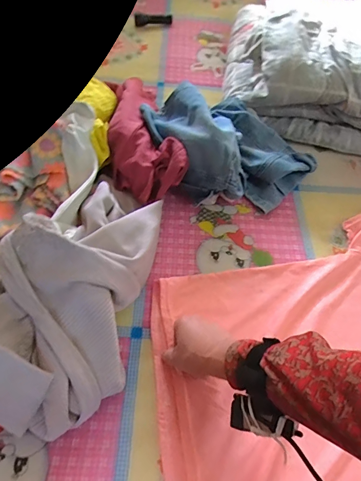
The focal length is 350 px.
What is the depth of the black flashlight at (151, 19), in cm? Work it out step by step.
Edge pixels: (134, 20), (172, 20)
Physical size: about 11.7 cm
Apparent size = 172 - 134 = 38 px
Distance from the camera = focal length * physical size / apparent size = 350 * 11.7 / 38 = 107.8 cm
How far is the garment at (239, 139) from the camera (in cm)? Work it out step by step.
Edge pixels: (141, 104), (275, 208)
Physical size: about 35.3 cm
Apparent size = sqrt((275 - 141)^2 + (208 - 104)^2) = 170 px
Distance from the camera = focal length * physical size / apparent size = 350 * 35.3 / 170 = 72.7 cm
